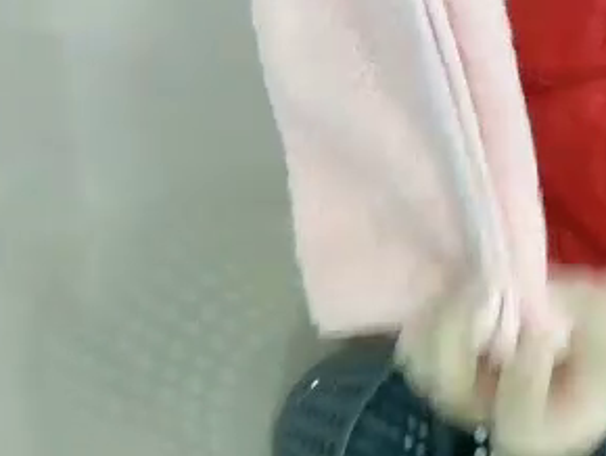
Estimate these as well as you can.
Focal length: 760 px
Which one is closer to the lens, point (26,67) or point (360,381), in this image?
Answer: point (360,381)
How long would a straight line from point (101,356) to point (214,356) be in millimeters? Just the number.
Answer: 97
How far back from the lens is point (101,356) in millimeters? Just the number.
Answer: 600
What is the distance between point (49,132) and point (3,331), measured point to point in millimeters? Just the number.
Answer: 165
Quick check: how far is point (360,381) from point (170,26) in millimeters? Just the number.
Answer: 349
